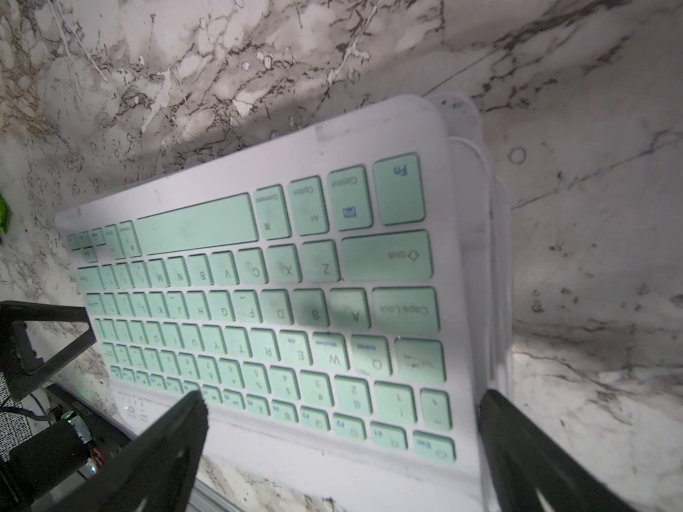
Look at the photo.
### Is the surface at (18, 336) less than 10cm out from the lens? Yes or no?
no

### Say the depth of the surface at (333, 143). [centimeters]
9.0cm

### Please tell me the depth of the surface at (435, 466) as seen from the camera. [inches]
4.0in

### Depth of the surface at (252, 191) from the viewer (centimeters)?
10.6cm

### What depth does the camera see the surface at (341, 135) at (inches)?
3.5in

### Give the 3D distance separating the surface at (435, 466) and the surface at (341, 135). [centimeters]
11.0cm

